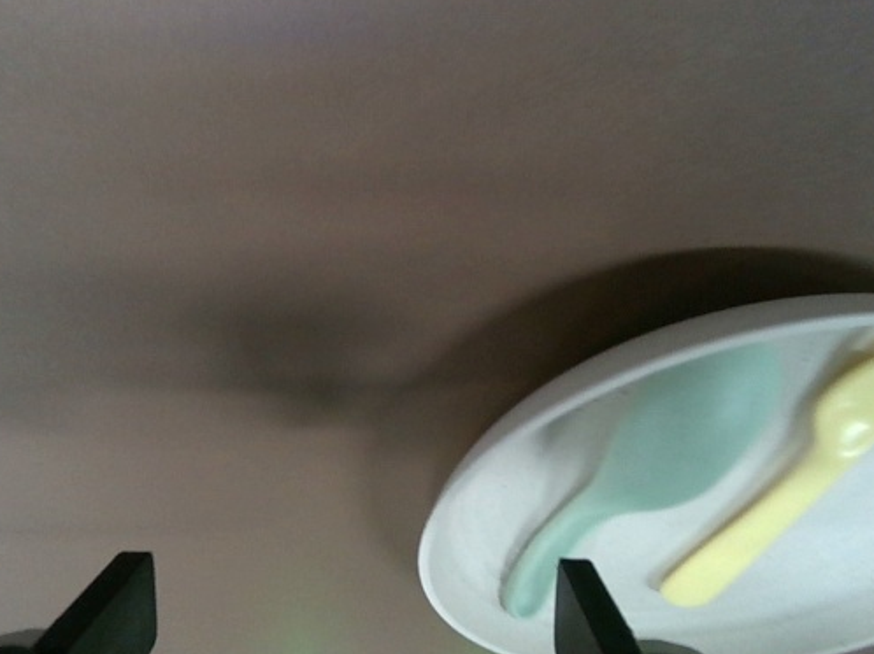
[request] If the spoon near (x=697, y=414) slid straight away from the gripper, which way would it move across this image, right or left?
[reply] Right.
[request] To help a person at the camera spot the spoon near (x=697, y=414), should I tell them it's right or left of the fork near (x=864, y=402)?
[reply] Left.
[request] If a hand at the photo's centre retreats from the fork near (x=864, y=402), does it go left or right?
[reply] Left.
